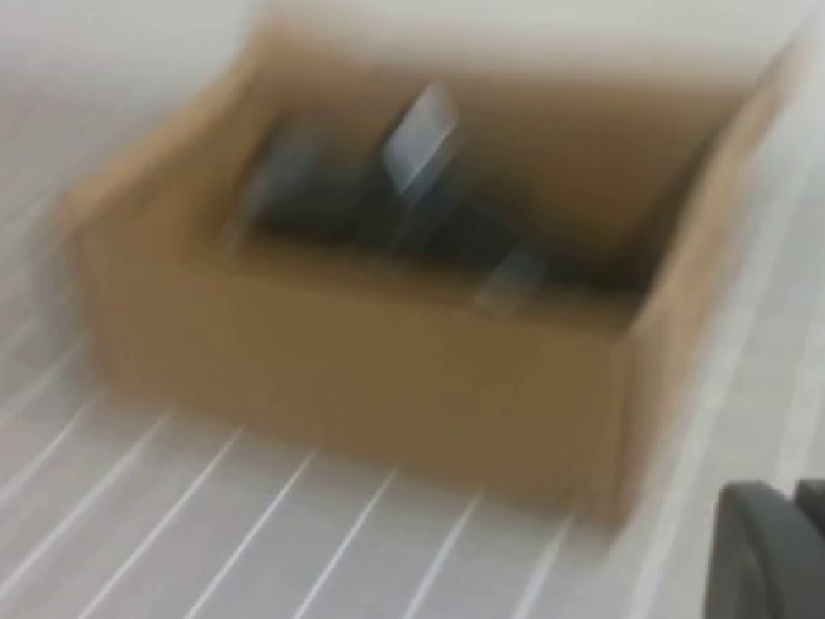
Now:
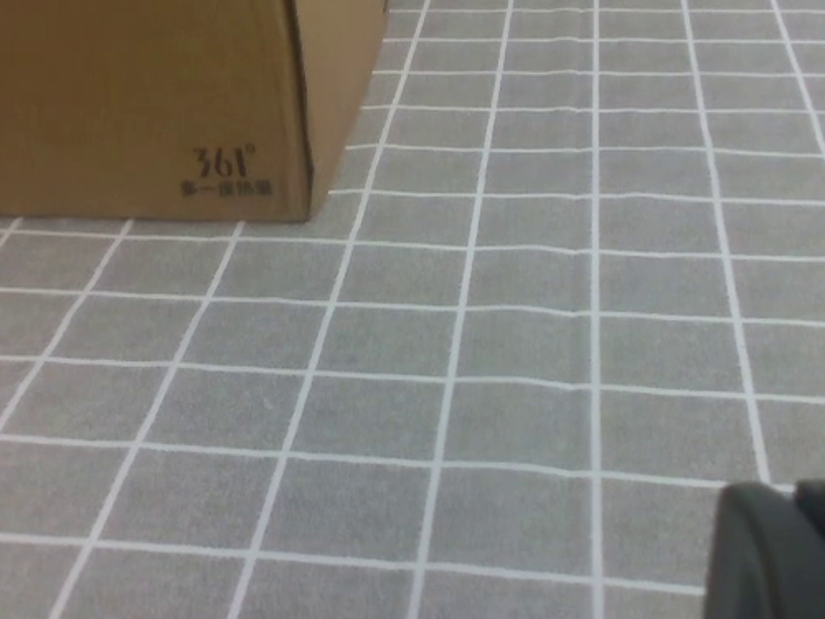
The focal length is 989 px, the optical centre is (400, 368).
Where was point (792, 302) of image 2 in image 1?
out of view
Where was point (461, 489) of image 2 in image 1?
out of view
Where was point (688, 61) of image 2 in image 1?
out of view
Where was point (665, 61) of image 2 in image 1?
out of view
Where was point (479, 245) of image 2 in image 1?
hidden
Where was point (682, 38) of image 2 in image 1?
out of view
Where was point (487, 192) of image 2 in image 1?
hidden
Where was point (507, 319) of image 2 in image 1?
out of view
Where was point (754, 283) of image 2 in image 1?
out of view
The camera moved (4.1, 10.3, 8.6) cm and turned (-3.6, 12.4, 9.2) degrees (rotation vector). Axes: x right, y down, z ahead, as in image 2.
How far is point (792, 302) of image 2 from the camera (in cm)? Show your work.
Match in image 1: out of view, so can't triangulate
Depth by eye ≈ 35.7 cm
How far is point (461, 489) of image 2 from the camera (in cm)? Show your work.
Match in image 1: out of view, so can't triangulate
Depth by eye ≈ 29.8 cm
